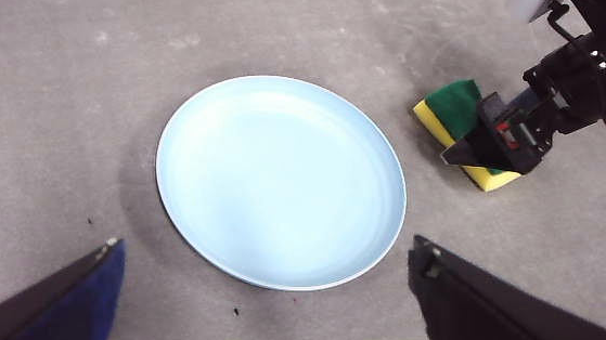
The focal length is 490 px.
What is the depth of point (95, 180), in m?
0.381
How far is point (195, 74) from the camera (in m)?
0.470
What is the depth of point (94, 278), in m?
0.111
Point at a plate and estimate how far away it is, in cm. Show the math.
Position in the image: (281, 178)
Endpoints: (157, 183), (404, 183)
Apparent span = 404 - 157 = 247 px
Real span ≈ 19.8 cm
Depth = focal length · real span / apparent span = 490 · 19.8 / 247 = 39.3 cm
